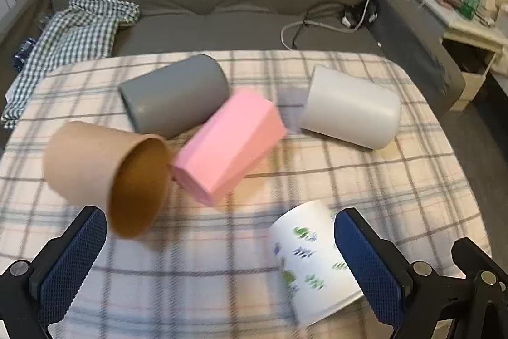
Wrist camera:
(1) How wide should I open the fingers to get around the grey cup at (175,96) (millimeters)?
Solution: Close to 67 mm.
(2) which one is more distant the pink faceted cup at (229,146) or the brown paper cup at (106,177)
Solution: The pink faceted cup lies farther out.
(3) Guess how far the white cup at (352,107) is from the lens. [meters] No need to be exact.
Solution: Around 0.25 m.
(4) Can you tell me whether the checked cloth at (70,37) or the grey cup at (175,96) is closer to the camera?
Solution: The grey cup is nearer the lens.
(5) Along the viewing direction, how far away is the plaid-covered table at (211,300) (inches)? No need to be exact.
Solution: Looks like 8 in.
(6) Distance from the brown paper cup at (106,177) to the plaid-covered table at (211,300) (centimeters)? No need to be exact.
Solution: Estimated: 12 cm.
